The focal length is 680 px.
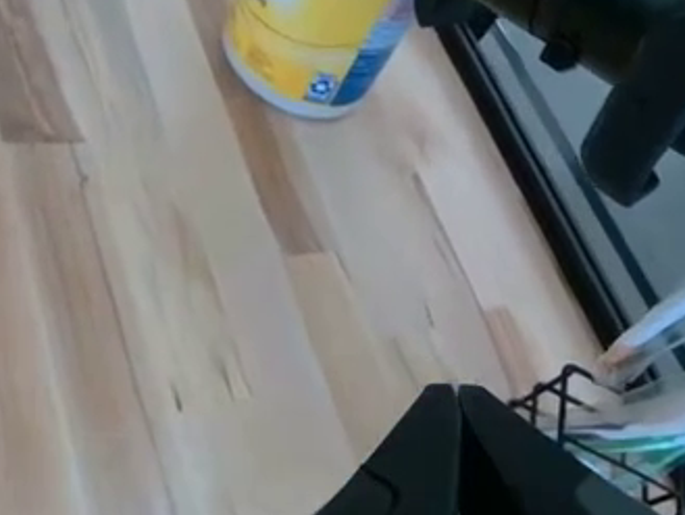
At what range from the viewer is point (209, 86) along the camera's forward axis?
453mm

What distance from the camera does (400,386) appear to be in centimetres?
39.1

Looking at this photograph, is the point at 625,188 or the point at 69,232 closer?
the point at 625,188

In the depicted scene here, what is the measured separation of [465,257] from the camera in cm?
47.3

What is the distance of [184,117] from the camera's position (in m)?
0.43

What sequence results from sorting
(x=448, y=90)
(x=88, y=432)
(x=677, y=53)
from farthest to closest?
(x=448, y=90)
(x=88, y=432)
(x=677, y=53)

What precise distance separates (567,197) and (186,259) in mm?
308

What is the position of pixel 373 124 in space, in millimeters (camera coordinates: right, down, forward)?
(24, -98, 505)

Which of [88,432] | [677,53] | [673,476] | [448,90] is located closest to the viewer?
[677,53]

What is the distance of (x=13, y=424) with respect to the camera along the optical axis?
0.973ft

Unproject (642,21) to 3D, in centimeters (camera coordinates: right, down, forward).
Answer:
(9.9, -7.8, 22.1)

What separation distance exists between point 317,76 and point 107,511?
0.27 metres

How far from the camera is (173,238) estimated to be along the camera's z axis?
1.252 feet

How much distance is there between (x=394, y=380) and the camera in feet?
1.29

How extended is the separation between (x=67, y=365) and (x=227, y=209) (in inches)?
5.18

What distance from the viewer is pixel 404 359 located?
0.40m

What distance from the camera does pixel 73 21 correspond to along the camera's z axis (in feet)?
1.42

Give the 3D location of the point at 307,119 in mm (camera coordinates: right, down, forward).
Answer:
(-23, -92, 465)

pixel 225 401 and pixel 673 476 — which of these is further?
pixel 673 476

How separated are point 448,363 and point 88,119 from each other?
0.26 metres

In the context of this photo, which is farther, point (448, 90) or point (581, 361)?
point (448, 90)

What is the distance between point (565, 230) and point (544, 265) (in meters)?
0.03

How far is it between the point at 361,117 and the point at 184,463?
0.938ft
